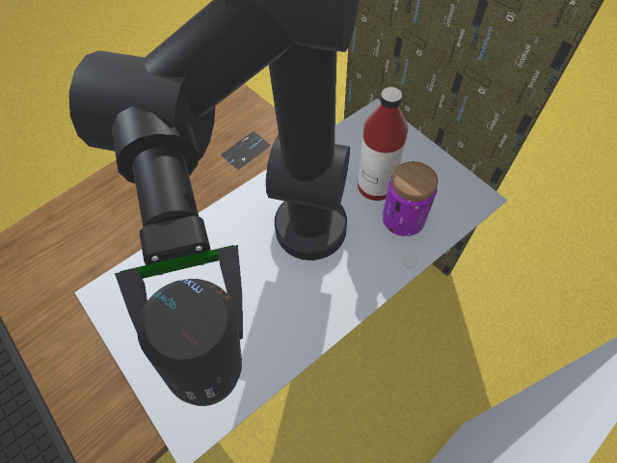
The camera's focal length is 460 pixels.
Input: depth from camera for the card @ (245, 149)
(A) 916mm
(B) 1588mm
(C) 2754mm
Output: A
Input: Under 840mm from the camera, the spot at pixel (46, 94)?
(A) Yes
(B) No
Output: B
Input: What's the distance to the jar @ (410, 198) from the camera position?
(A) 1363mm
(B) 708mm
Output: B
